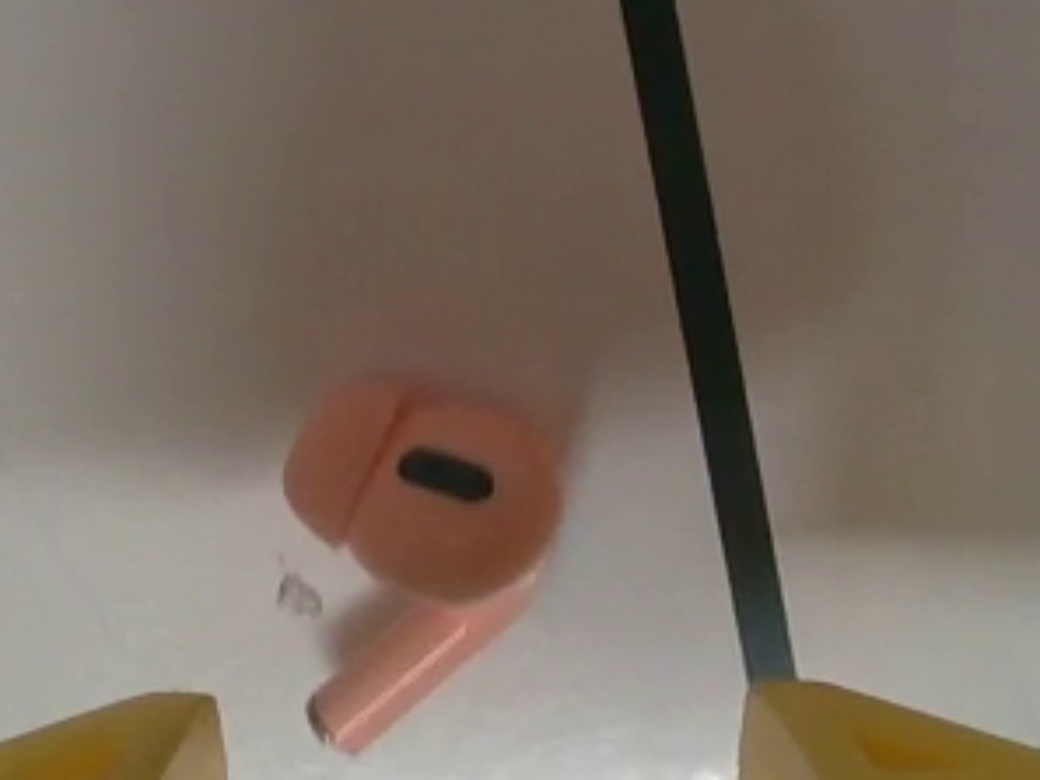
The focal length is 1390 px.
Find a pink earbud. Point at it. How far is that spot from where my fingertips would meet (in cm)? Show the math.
Where the fingertips would meet: at (481, 758), depth ≈ 9.3 cm
Pink earbud: at (439, 494), depth ≈ 11.1 cm
Forward = object depth − fingertip depth = 11.1 − 9.3 = 1.8 cm
Right of the fingertips ≈ -0.3 cm
Down from the fingertips ≈ -1.5 cm
Total distance = √(forward² + right² + down²) = √(1.8² + (-0.3)² + (-1.5)²) = 2.4 cm
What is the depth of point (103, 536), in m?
0.118
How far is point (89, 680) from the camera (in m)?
0.121
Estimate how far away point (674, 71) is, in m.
0.102
